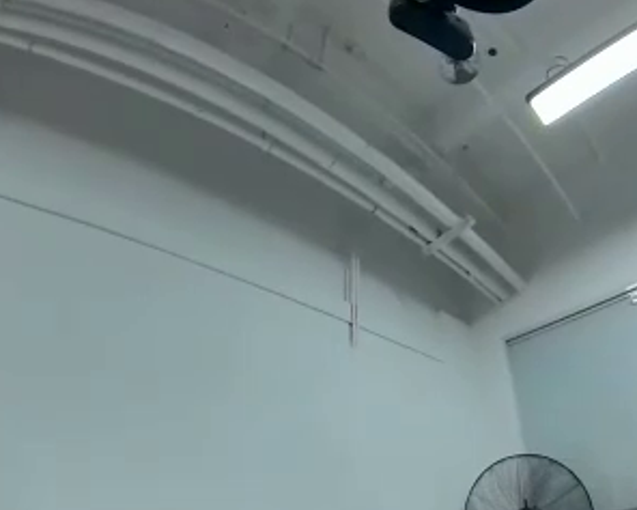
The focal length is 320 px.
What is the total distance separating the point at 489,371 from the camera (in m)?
2.285

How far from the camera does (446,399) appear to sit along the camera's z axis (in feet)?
6.428

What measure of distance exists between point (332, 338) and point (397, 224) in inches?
32.12

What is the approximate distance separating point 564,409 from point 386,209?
70.31 inches

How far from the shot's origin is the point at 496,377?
221.0cm

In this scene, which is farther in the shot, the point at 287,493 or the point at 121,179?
the point at 121,179

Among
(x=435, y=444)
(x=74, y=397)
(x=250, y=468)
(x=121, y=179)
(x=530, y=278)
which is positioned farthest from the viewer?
(x=530, y=278)

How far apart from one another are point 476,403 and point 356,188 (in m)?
1.814

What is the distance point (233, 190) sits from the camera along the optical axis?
74.17 inches

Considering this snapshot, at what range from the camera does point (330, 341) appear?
5.419 ft

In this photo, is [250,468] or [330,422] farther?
[330,422]

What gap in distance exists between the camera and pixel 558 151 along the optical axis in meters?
2.443

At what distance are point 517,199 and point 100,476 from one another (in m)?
3.539

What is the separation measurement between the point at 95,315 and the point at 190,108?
39.73 inches

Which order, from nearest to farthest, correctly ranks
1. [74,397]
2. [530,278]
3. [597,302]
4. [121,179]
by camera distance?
[74,397], [121,179], [597,302], [530,278]

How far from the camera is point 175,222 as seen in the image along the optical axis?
153.1 cm

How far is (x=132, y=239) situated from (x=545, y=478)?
8.104 ft

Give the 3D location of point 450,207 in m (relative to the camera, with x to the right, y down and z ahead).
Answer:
(1.133, -0.451, 2.813)

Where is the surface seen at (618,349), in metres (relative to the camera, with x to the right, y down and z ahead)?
(1.952, 0.460, 1.588)

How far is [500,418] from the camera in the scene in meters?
2.005

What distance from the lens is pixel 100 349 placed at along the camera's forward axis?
3.344 feet

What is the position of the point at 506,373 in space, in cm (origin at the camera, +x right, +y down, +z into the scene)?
(146.7, 83.4, 216.1)

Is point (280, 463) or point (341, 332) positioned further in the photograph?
point (341, 332)
